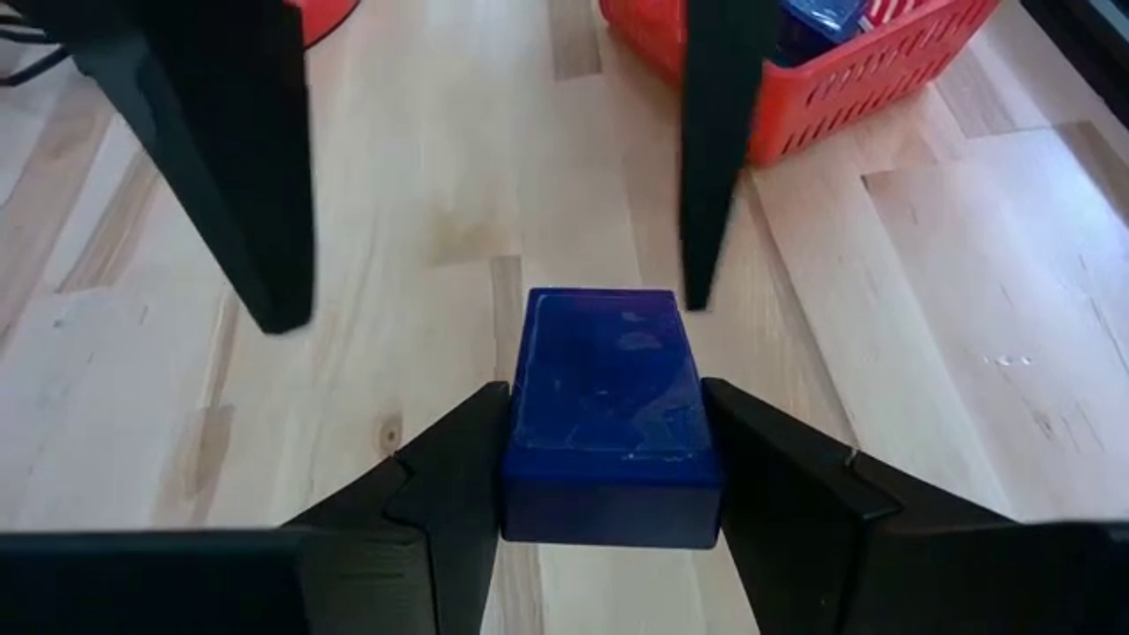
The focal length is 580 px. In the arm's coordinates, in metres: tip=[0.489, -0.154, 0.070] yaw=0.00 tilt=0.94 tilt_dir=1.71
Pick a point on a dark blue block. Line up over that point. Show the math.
Dark blue block: pixel (607, 397)
Spot straight below the gripper: (616, 410)
Offset right in the picture: about 0.000 m
Offset up in the picture: about -0.002 m
Picture right, in the arm's axes = (cos(yaw), sin(yaw)) = (cos(0.00), sin(0.00)) = (1.000, 0.000)
Picture up, in the arm's axes = (-sin(yaw), cos(yaw)) = (0.000, 1.000)
Move = offset right * picture right + offset up * picture up = 0.000 * (1.000, 0.000) + (-0.002) * (0.000, 1.000) = (0.000, -0.002) m
New position = tip + move = (0.489, -0.154) + (0.000, -0.002) = (0.489, -0.156) m
Length of the move = sqrt(0.000^2 + (-0.002)^2) = 0.002 m
Lined up before moving (within 0.02 m)? 0.002 < 0.02, so yes
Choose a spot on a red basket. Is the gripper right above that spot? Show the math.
Red basket: pixel (829, 71)
Spot straight below the gripper: (616, 410)
Offset right in the picture: about 0.072 m
Offset up in the picture: about 0.120 m
Picture right, in the arm's axes = (cos(yaw), sin(yaw)) = (cos(0.00), sin(0.00)) = (1.000, 0.000)
Picture up, in the arm's axes = (-sin(yaw), cos(yaw)) = (0.000, 1.000)
Move = offset right * picture right + offset up * picture up = 0.072 * (1.000, 0.000) + 0.120 * (0.000, 1.000) = (0.072, 0.120) m
New position = tip + move = (0.489, -0.154) + (0.072, 0.120) = (0.561, -0.034) m
Length of the move = sqrt(0.072^2 + 0.120^2) = 0.140 m
Lined up (within 0.02 m)? 0.140 >= 0.02, so no
